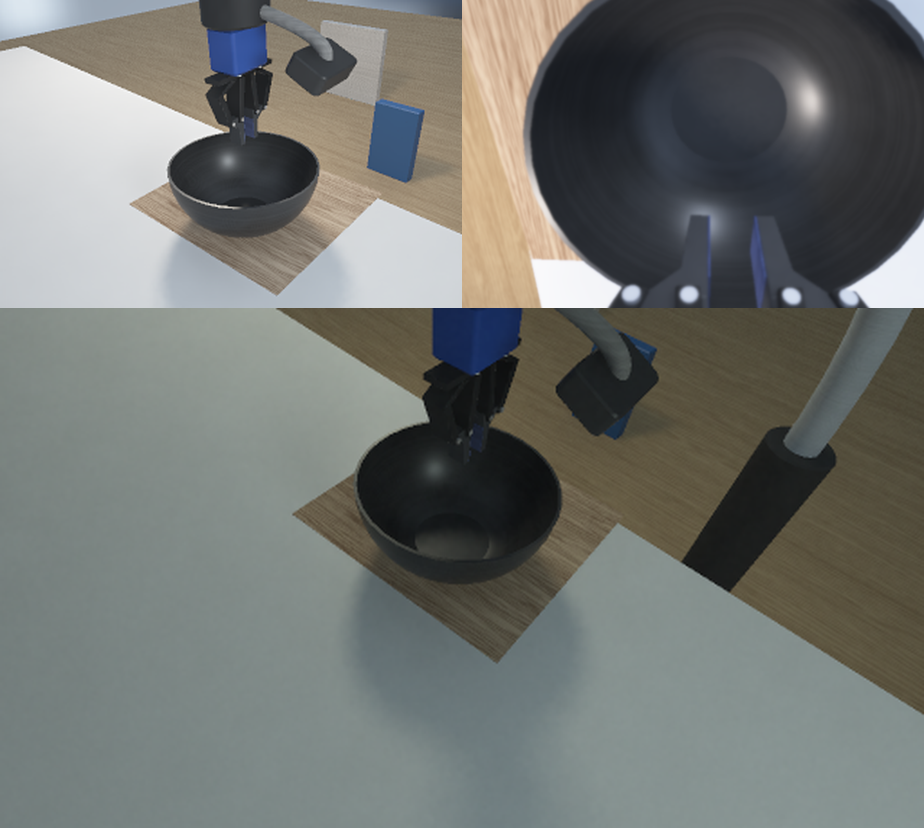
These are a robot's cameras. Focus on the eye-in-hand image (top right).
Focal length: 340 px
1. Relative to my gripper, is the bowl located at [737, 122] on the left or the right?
right
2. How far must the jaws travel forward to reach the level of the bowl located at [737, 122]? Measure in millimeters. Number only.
111
